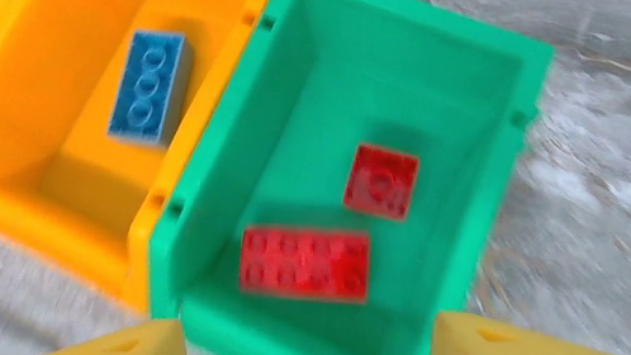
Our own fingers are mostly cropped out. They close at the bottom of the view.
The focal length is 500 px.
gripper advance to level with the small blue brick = 203 mm
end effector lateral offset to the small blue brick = 86 mm left
